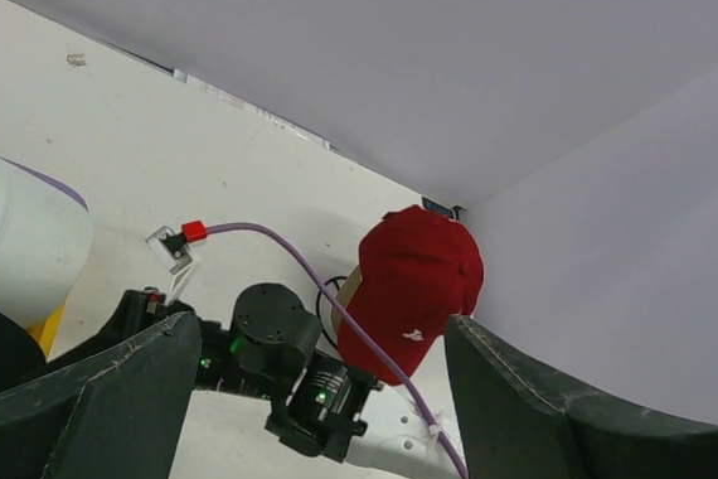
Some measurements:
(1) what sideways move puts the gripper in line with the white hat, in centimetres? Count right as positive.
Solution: -30.7
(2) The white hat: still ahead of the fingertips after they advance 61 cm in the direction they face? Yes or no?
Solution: No
